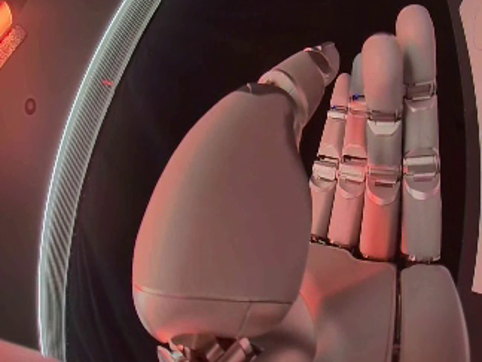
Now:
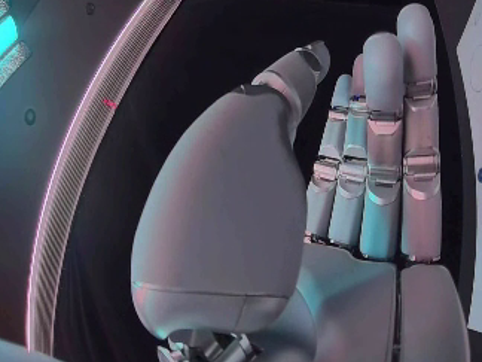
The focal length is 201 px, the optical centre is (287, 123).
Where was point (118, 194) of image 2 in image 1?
[121, 172]
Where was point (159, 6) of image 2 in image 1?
out of view
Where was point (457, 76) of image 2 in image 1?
[460, 36]
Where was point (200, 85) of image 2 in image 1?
[199, 56]
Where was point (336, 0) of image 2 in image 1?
out of view
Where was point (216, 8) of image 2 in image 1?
out of view
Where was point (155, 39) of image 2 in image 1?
[152, 15]
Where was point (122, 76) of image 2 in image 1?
[121, 56]
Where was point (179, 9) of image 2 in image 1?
out of view
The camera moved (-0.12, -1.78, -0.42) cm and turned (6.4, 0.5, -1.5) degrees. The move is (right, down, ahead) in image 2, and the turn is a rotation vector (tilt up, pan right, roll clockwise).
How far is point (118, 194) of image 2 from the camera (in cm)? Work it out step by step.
In image 1: (121, 172)
Lens distortion: too large to triangulate
Depth ~ 75.4 cm
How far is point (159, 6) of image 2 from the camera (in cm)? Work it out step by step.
In image 1: out of view, so can't triangulate
Depth ~ 118.1 cm
